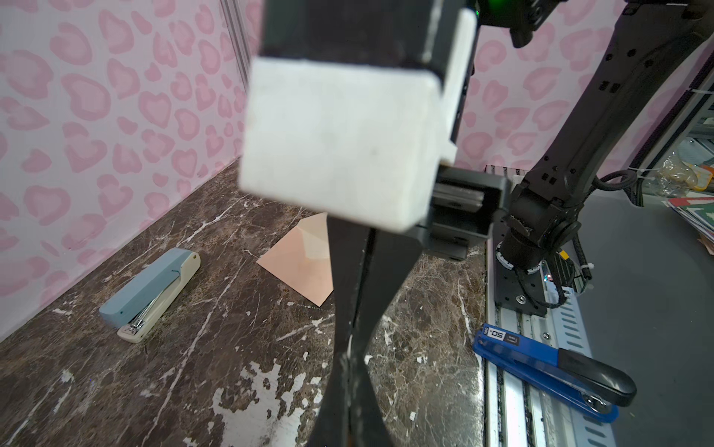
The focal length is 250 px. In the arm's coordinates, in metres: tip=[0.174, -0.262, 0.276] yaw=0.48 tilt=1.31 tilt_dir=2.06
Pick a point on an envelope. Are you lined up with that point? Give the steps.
Envelope: pixel (299, 267)
Spot straight below the gripper: below the image
Gap right in the image ≈ -0.098 m
Gap up in the image ≈ 0.265 m
Image right, in the arm's axes = (cos(yaw), sin(yaw)) = (cos(0.48), sin(0.48)) = (0.887, 0.462)
Image up, in the arm's axes = (-sin(yaw), cos(yaw)) = (-0.462, 0.887)
Move = gap right × image right + gap up × image up = -0.098 × (0.887, 0.462) + 0.265 × (-0.462, 0.887) = (-0.209, 0.190) m
New position = tip + move = (0.174, -0.262) + (-0.209, 0.190) = (-0.035, -0.072) m
Distance to move = √((-0.209)² + 0.190²) = 0.282 m
Lined up (within 0.02 m)? 0.282 ≥ 0.02, so no
